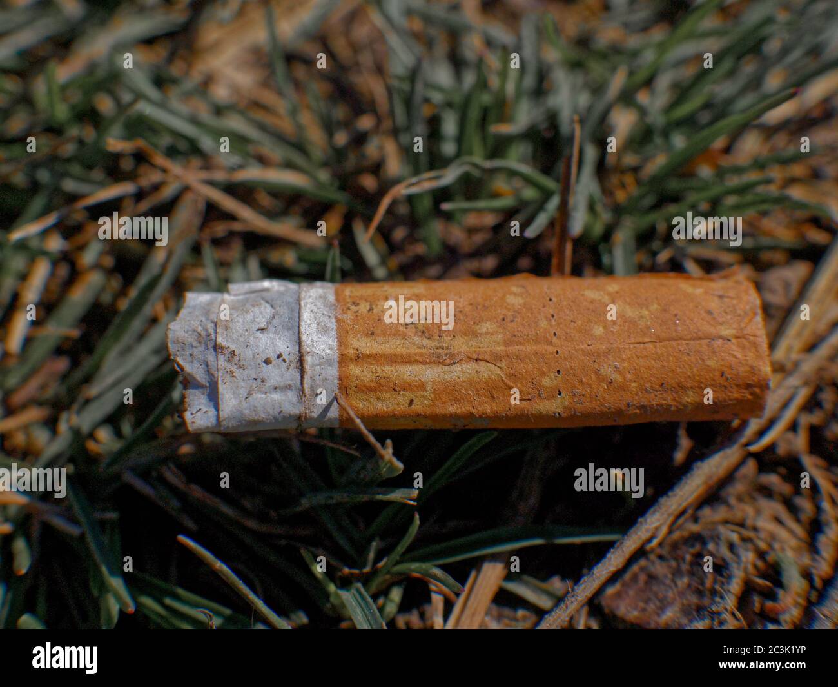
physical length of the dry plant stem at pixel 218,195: 1.7 centimeters
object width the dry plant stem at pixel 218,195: 0.1 centimeters
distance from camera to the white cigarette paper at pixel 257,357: 4.9 centimeters
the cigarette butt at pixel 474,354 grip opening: 0.8 centimeters
